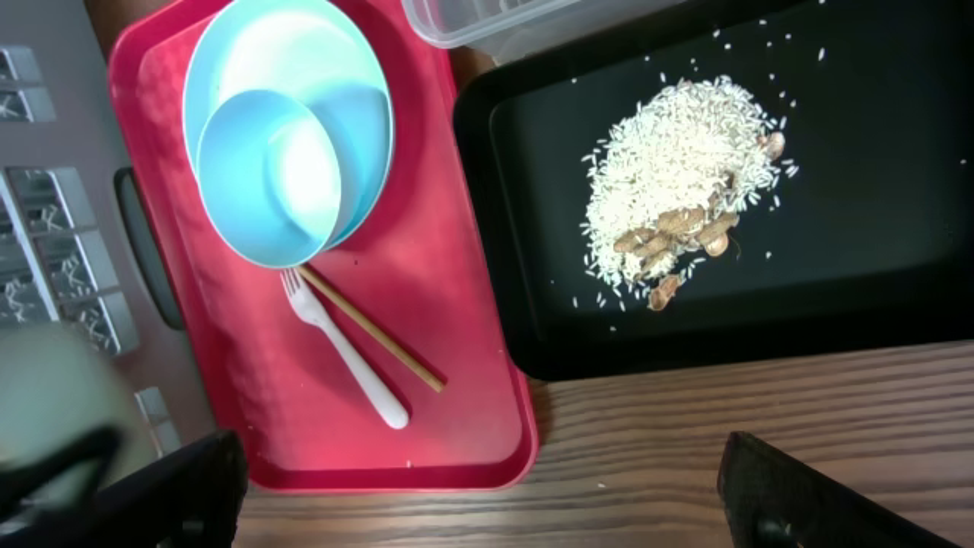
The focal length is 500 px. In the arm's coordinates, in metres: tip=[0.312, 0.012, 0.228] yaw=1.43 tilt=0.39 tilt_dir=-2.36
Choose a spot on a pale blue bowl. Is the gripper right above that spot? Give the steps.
Pale blue bowl: at (268, 172)
Going straight down, the gripper lands at: (598, 259)
Offset right in the image: about -0.252 m
Offset up in the image: about 0.054 m
Image right, in the arm's axes = (cos(yaw), sin(yaw)) = (cos(1.43), sin(1.43)) = (0.140, 0.990)
Image up, in the arm's axes = (-sin(yaw), cos(yaw)) = (-0.990, 0.140)
Move = offset right * image right + offset up * image up = -0.252 * (0.140, 0.990) + 0.054 * (-0.990, 0.140) = (-0.089, -0.242) m
Target = tip + move = (0.312, 0.012) + (-0.089, -0.242) = (0.223, -0.230) m
Length of the move = sqrt((-0.089)^2 + (-0.242)^2) = 0.258 m
Lined up (within 0.02 m)? 0.258 >= 0.02, so no
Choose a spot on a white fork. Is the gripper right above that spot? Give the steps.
White fork: at (306, 303)
Going straight down, the gripper lands at: (598, 259)
Offset right in the image: about -0.225 m
Offset up in the image: about -0.048 m
Image right, in the arm's axes = (cos(yaw), sin(yaw)) = (cos(1.43), sin(1.43)) = (0.140, 0.990)
Image up, in the arm's axes = (-sin(yaw), cos(yaw)) = (-0.990, 0.140)
Move = offset right * image right + offset up * image up = -0.225 * (0.140, 0.990) + (-0.048) * (-0.990, 0.140) = (0.016, -0.229) m
Target = tip + move = (0.312, 0.012) + (0.016, -0.229) = (0.328, -0.217) m
Length of the move = sqrt(0.016^2 + (-0.229)^2) = 0.230 m
Lined up (within 0.02 m)? 0.230 >= 0.02, so no
